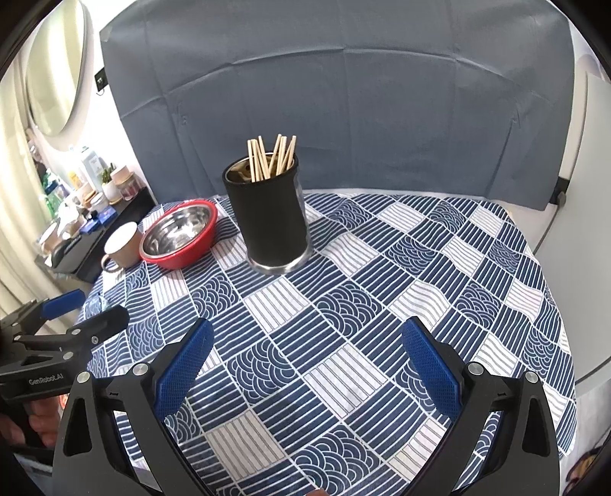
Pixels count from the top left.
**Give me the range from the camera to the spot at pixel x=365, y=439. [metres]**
The spot at pixel x=365, y=439 sits about 0.190 metres away.

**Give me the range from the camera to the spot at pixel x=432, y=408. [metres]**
The spot at pixel x=432, y=408 sits about 0.198 metres away.

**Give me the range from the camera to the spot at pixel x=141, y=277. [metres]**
The spot at pixel x=141, y=277 sits about 0.392 metres away.

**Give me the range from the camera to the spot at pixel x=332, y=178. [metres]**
The spot at pixel x=332, y=178 sits about 0.489 metres away.

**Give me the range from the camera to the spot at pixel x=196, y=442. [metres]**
The spot at pixel x=196, y=442 sits about 0.196 metres away.

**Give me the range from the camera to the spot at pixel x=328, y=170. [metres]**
The spot at pixel x=328, y=170 sits about 0.476 metres away.

